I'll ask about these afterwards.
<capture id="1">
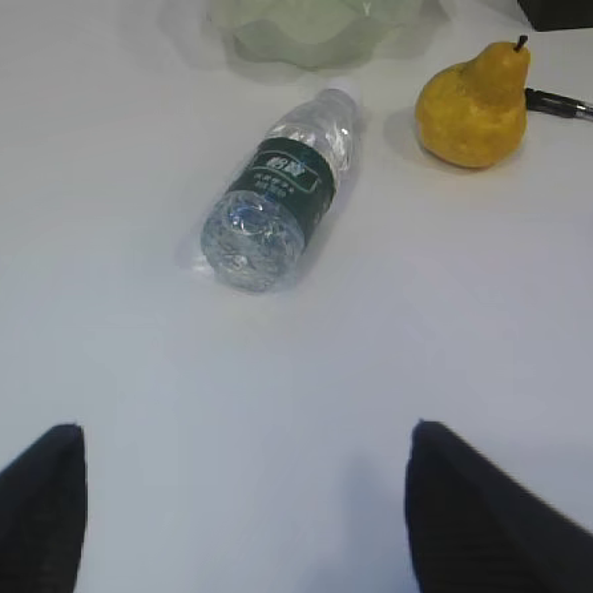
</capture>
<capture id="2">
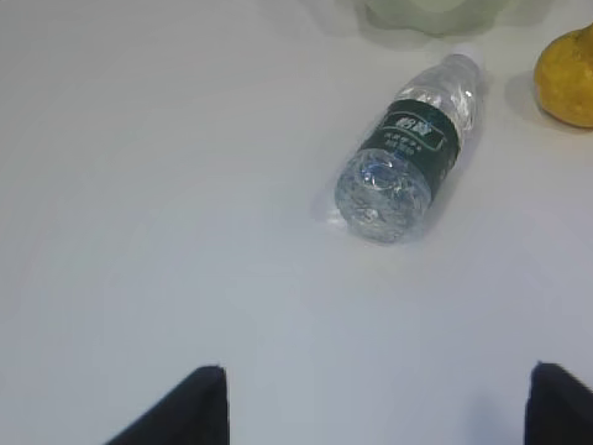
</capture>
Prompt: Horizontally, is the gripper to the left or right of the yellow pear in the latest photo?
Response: left

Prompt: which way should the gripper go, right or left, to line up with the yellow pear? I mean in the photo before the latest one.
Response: right

